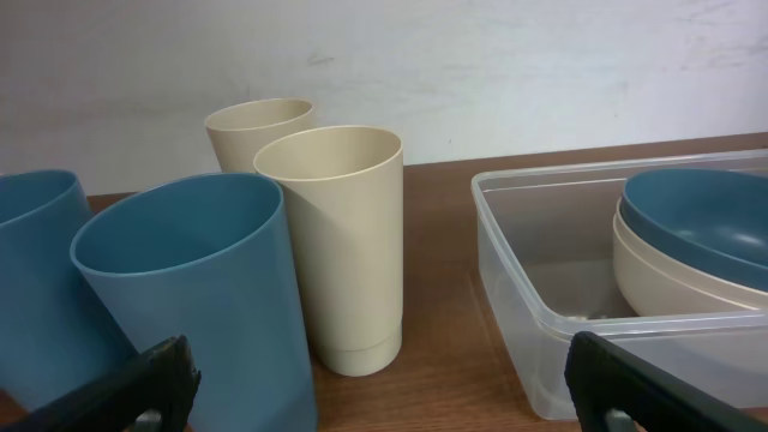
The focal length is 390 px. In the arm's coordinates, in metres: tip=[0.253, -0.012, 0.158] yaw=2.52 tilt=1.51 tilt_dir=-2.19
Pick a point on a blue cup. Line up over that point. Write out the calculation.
Blue cup: at (185, 298)
Spot straight below the gripper: below the picture
Offset right in the picture ≈ -0.077 m
Offset up in the picture ≈ 0.047 m
Picture right, in the arm's axes = (cos(yaw), sin(yaw)) = (cos(2.52), sin(2.52)) = (-0.813, 0.582)
Picture up, in the arm's axes = (-sin(yaw), cos(yaw)) = (-0.582, -0.813)
Move = offset right · picture right + offset up · picture up = -0.077 · (-0.813, 0.582) + 0.047 · (-0.582, -0.813) = (0.035, -0.083) m
Target = tip + move = (0.253, -0.012) + (0.035, -0.083) = (0.288, -0.095) m
Distance to move = √(0.035² + (-0.083)²) = 0.090 m
Lined up before moving (within 0.02 m)? 0.090 ≥ 0.02, so no
